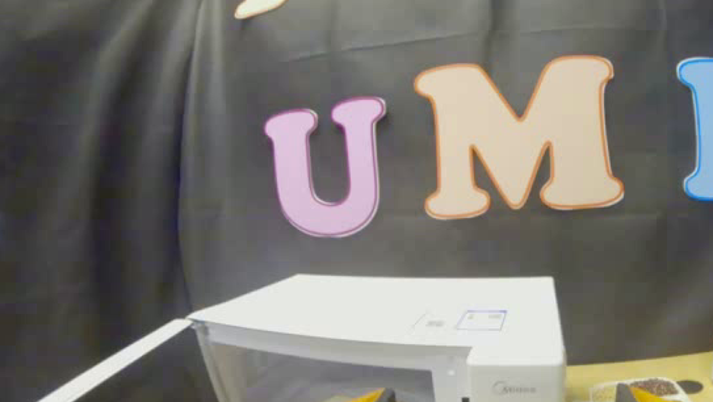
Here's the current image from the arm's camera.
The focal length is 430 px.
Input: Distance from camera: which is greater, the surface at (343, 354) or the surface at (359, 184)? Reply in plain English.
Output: Of the surface at (343, 354) and the surface at (359, 184), the one farther from the camera is the surface at (359, 184).
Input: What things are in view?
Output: Microwave, colourful letters, dark cloth, gripper tips, container
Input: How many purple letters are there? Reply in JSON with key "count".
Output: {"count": 1}
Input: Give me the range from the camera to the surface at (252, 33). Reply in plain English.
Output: The distance from the camera to the surface at (252, 33) is 937 millimetres.
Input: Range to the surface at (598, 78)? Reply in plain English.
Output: The picture puts the surface at (598, 78) at a depth of 634 millimetres.
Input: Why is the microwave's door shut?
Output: The microwave's door isn't shut; it is open.
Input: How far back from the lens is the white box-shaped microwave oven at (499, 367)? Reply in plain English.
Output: In camera coordinates, the white box-shaped microwave oven at (499, 367) has a depth of 306 millimetres.
